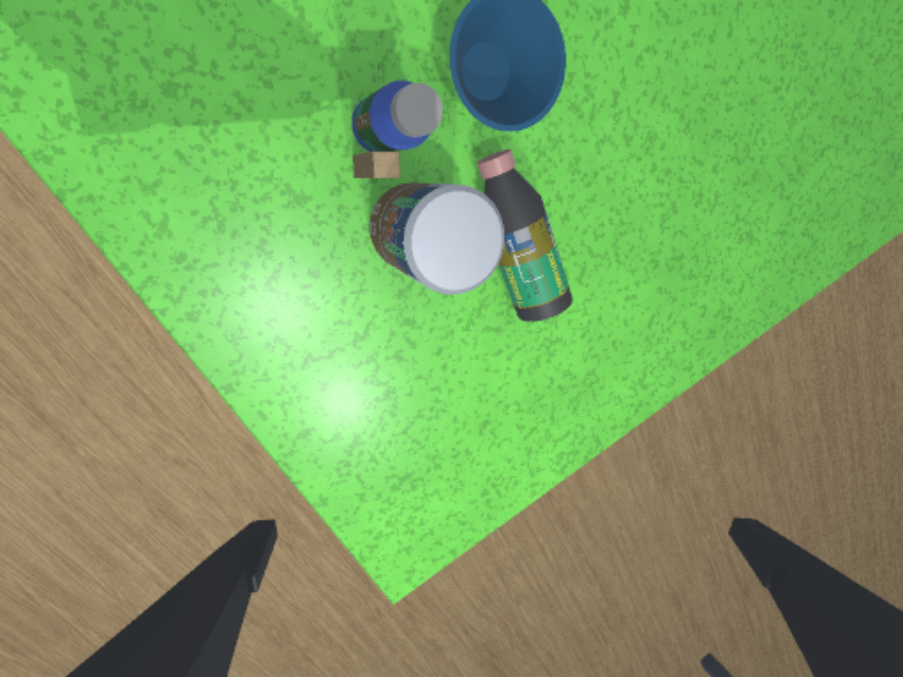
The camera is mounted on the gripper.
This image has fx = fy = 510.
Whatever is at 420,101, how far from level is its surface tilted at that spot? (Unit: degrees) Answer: 0
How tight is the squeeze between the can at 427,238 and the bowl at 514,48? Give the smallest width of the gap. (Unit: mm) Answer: 55
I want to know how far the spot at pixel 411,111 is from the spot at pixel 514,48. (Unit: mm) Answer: 160
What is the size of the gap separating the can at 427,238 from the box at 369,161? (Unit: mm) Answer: 13
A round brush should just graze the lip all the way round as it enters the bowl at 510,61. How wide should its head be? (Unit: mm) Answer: 89
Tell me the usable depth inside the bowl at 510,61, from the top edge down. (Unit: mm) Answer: 43
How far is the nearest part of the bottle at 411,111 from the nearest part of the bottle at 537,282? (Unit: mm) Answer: 60
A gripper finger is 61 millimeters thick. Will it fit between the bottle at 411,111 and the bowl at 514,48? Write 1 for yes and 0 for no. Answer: 0
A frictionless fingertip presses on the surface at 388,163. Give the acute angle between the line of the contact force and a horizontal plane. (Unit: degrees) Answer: 89
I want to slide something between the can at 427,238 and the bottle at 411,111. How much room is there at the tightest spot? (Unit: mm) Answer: 27
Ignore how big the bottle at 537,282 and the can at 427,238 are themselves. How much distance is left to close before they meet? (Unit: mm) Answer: 21
